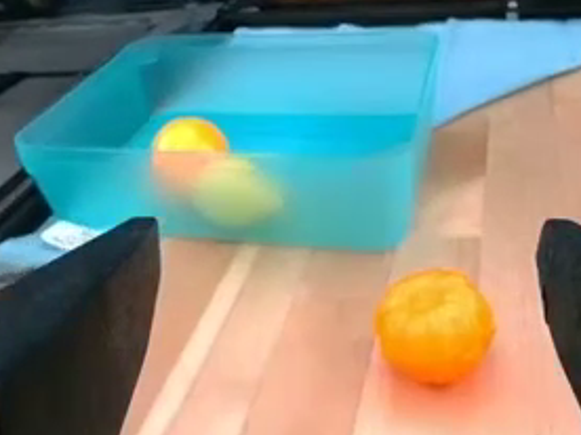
> Turned a quarter turn clockwise, would the orange ball seen at [179, 162] sit above the orange fruit seen at [436, 316] in the picture?
yes
> Would turning the camera left reduce the error in centring the orange fruit seen at [436, 316]?
no
